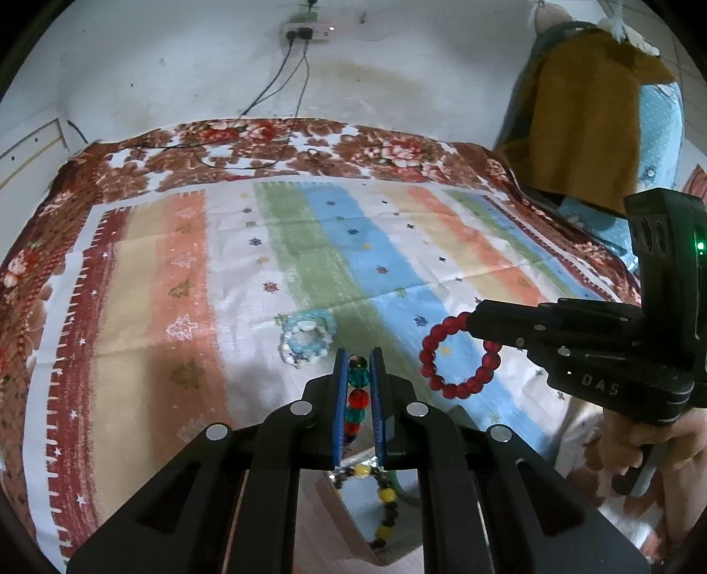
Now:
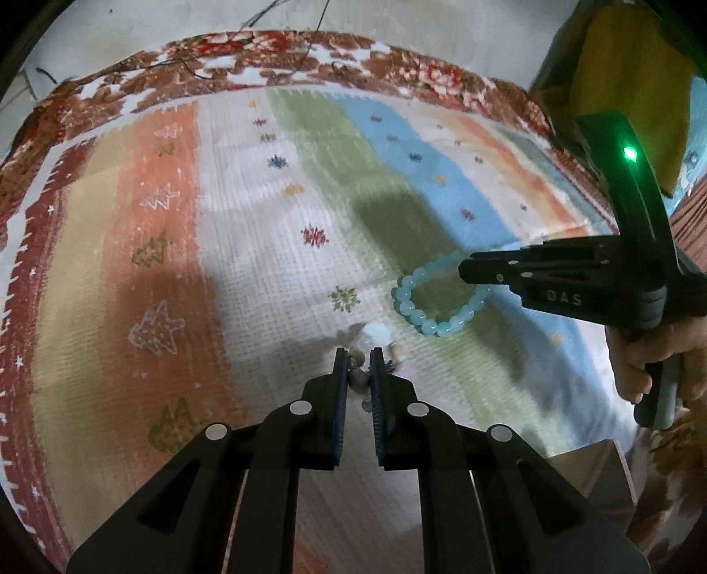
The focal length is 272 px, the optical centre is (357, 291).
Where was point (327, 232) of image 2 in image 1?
[278, 284]
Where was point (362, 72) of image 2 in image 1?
[332, 156]
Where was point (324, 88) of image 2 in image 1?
[296, 178]
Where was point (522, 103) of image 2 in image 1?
[483, 162]
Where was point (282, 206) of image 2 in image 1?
[254, 270]
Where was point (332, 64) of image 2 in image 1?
[308, 151]
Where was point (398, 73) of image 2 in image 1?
[363, 153]
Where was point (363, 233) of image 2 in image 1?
[300, 285]
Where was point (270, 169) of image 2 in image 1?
[250, 246]
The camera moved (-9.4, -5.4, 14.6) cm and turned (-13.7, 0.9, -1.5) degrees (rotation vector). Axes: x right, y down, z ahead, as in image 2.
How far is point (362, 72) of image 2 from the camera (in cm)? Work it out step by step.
Same point in image 1: (332, 156)
Lens distortion: too large to triangulate
Depth by eye: about 54.3 cm
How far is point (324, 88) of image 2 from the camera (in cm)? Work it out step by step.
Same point in image 1: (296, 178)
Lens distortion: too large to triangulate
Depth by eye: about 41.6 cm
